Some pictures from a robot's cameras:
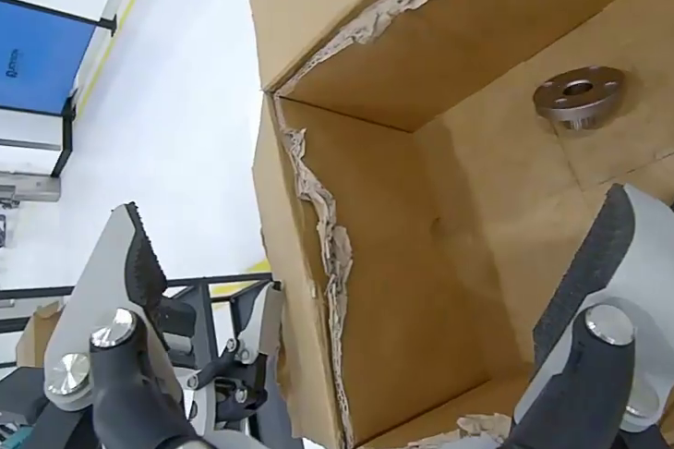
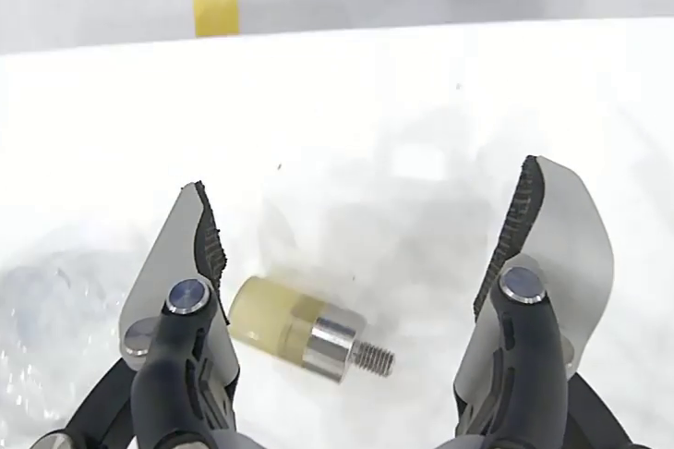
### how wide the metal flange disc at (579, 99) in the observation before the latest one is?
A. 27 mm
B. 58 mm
B. 58 mm

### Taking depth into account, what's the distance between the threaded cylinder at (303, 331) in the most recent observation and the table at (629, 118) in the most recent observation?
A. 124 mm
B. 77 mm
A. 124 mm

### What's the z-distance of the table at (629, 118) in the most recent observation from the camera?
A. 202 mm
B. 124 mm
B. 124 mm

